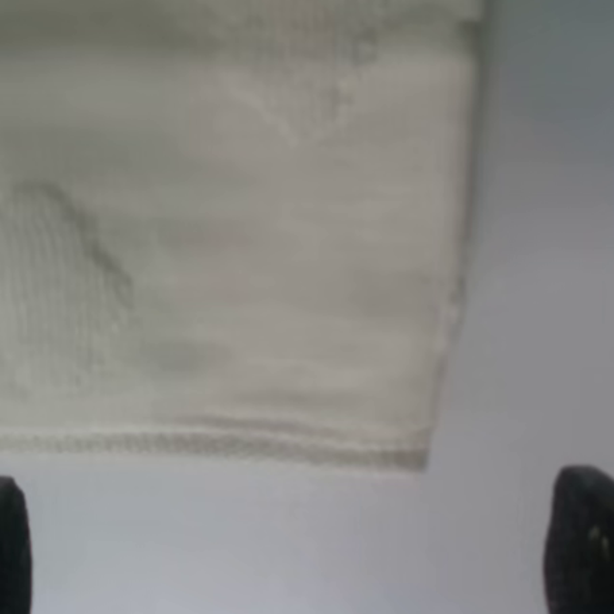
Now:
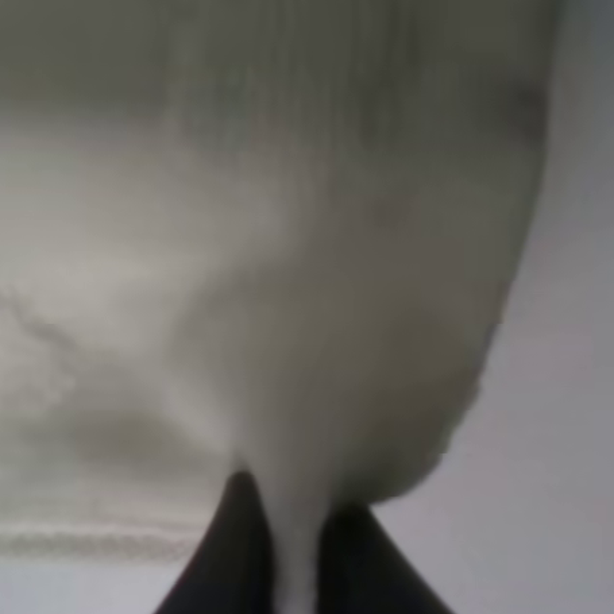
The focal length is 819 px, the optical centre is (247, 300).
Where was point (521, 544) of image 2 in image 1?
[561, 430]
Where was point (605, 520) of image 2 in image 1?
out of view
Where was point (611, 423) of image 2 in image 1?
out of view
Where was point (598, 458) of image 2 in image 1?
out of view
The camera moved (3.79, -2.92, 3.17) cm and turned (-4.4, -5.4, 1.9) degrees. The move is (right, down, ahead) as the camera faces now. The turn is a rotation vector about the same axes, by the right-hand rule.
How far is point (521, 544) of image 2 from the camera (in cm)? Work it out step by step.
Same point in image 1: (561, 430)
Lens distortion: small
Corrected for the turn = (561, 430) rotated by (4.4, 5.4, -1.9) degrees = (653, 358)
Disparity in y = 358 − 544 = -186 px
Pixels from centre = 358 − 300 = 58 px
Depth = (focal length × move down − pixels from centre × move ahead) / disparity = (819 × (-2.92) − 58 × 3.17) / (-186) = (-2391.48 − 183.86) / (-186) = -2575.34 / (-186) = 13.8 cm
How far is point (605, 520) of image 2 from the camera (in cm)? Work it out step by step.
Same point in image 1: out of view, so can't triangulate
Estimated depth ≈ 13.6 cm
